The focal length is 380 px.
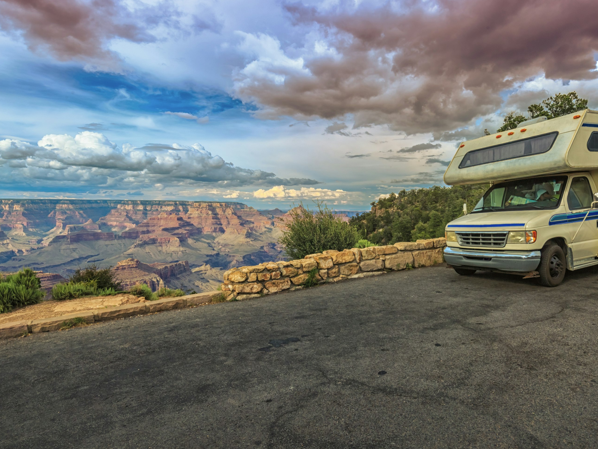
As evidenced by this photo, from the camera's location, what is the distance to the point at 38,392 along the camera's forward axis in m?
3.92

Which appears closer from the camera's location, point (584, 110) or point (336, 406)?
point (336, 406)

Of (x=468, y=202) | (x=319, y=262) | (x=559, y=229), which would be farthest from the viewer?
(x=468, y=202)

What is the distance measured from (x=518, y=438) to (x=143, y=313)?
19.8 feet

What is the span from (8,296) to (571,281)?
11421 millimetres

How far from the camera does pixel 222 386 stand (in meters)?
3.68

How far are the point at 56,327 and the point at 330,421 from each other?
519 cm

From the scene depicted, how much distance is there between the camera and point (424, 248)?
9887 mm

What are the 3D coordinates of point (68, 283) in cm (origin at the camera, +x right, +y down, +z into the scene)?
(-570, 151, 1004)

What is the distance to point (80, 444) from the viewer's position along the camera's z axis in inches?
115

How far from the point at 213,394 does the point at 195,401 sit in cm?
18

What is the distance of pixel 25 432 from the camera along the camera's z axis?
3174 millimetres

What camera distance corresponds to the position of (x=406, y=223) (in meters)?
35.6

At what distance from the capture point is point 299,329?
5.30 meters

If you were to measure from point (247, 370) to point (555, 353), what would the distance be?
330cm

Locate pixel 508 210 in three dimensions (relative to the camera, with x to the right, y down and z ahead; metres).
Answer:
(4.27, -0.27, 7.32)

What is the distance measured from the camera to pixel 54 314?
285 inches

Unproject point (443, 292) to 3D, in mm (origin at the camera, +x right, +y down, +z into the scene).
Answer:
(2720, 1288, 6782)

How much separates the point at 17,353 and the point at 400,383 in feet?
16.0

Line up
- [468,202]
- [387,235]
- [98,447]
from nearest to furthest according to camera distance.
1. [98,447]
2. [468,202]
3. [387,235]

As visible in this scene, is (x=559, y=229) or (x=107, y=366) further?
(x=559, y=229)

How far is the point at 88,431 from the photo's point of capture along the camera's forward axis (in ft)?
10.1

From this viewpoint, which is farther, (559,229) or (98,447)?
(559,229)
